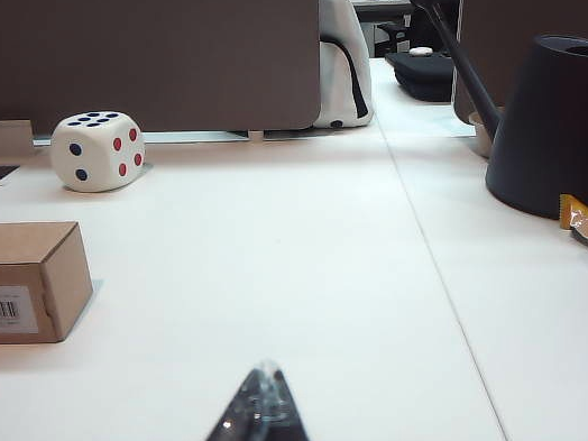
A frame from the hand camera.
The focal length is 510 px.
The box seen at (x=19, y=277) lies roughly 32cm from the fingertips.
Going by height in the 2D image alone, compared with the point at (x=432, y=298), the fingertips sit lower.
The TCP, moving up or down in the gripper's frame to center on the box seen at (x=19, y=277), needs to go 16cm down.
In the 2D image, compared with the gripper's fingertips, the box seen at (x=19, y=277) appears higher.
